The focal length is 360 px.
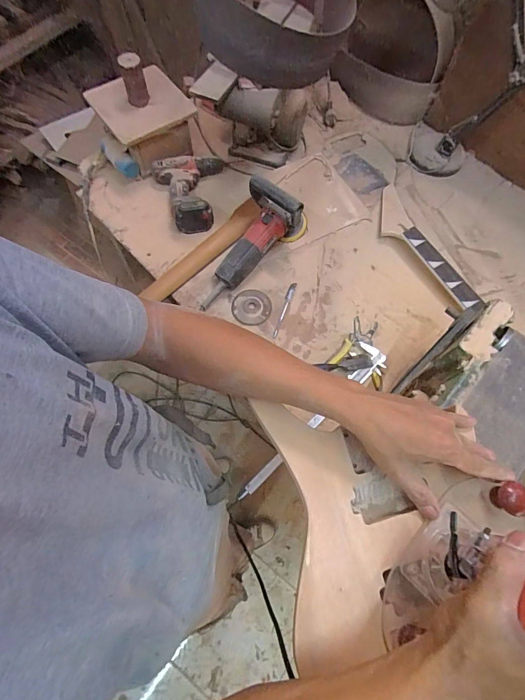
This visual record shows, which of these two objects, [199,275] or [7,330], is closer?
[7,330]

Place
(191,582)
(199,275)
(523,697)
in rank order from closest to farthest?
(523,697)
(191,582)
(199,275)

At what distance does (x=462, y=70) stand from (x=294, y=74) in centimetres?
53.4

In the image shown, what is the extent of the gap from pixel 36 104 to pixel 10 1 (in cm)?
31.8

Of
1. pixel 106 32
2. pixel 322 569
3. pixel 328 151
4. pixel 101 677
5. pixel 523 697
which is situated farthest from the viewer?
pixel 106 32

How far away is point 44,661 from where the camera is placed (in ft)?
0.647

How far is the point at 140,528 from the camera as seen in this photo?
32.8 centimetres

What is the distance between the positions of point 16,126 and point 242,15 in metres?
1.452

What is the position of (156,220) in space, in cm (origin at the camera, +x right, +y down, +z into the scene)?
(-25.9, -31.6, 86.6)

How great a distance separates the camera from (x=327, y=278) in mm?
837

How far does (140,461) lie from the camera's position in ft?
1.187

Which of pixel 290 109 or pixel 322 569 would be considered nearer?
pixel 322 569

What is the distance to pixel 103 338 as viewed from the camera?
0.322 metres

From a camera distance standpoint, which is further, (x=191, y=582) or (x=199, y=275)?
(x=199, y=275)

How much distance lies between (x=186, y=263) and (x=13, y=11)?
4.572ft

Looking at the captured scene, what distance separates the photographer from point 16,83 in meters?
1.452

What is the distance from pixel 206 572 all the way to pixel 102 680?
0.688 ft

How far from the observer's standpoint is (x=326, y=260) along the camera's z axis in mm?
854

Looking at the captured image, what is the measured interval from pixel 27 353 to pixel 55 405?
0.040 meters

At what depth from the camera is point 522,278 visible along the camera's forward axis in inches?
32.88

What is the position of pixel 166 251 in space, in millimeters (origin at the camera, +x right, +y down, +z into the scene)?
(-225, -229, 831)

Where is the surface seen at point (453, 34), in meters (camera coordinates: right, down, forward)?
(0.456, -0.750, 0.848)

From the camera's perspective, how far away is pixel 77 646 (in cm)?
22.6
